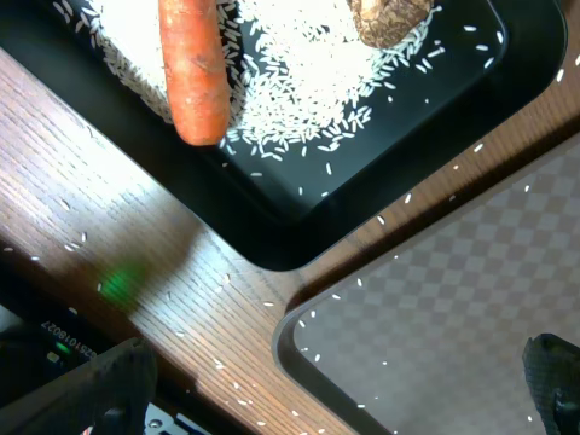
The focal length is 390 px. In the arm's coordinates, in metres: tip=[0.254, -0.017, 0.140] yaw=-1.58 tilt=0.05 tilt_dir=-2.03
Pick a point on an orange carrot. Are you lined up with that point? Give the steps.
Orange carrot: pixel (195, 61)
Going straight down, the gripper lands at: (329, 159)
Gap right in the picture ~ -0.061 m
Gap up in the picture ~ 0.055 m
Picture right, in the arm's axes = (cos(yaw), sin(yaw)) = (cos(-1.58), sin(-1.58)) = (-0.009, -1.000)
Picture up, in the arm's axes = (-sin(yaw), cos(yaw)) = (1.000, -0.009)
Move = gap right * picture right + gap up * picture up = -0.061 * (-0.009, -1.000) + 0.055 * (1.000, -0.009) = (0.056, 0.061) m
Target = tip + move = (0.254, -0.017) + (0.056, 0.061) = (0.310, 0.044) m
Distance to move = sqrt(0.056**2 + 0.061**2) = 0.083 m
Lined up (within 0.02 m)? 0.083 >= 0.02, so no
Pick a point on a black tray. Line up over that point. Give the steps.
Black tray: pixel (280, 225)
Going straight down, the gripper lands at: (329, 159)
Gap right in the picture ~ -0.031 m
Gap up in the picture ~ -0.041 m
Picture right, in the arm's axes = (cos(yaw), sin(yaw)) = (cos(-1.58), sin(-1.58)) = (-0.009, -1.000)
Picture up, in the arm's axes = (-sin(yaw), cos(yaw)) = (1.000, -0.009)
Move = gap right * picture right + gap up * picture up = -0.031 * (-0.009, -1.000) + (-0.041) * (1.000, -0.009) = (-0.041, 0.031) m
Target = tip + move = (0.254, -0.017) + (-0.041, 0.031) = (0.213, 0.014) m
Distance to move = sqrt((-0.041)**2 + 0.031**2) = 0.051 m
Lined up to begin with (within 0.02 m)? 0.051 >= 0.02, so no
